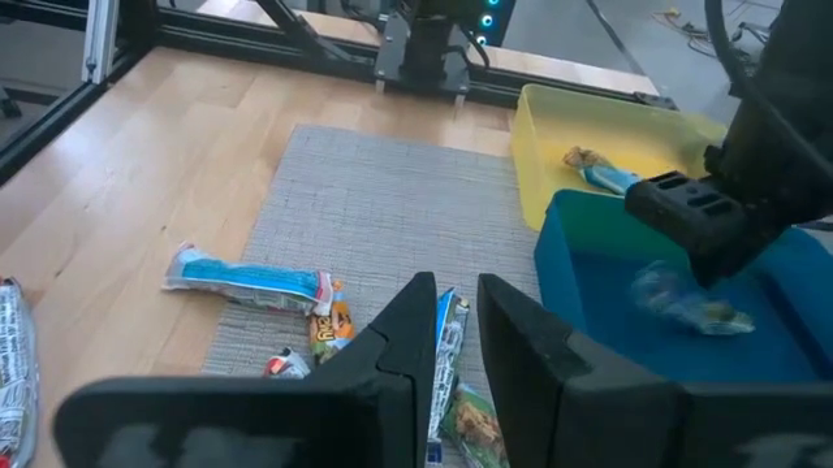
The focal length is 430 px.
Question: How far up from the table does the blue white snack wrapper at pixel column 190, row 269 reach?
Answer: about 3.6 centimetres

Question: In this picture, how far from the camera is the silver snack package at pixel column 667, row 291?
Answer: about 38.0 centimetres

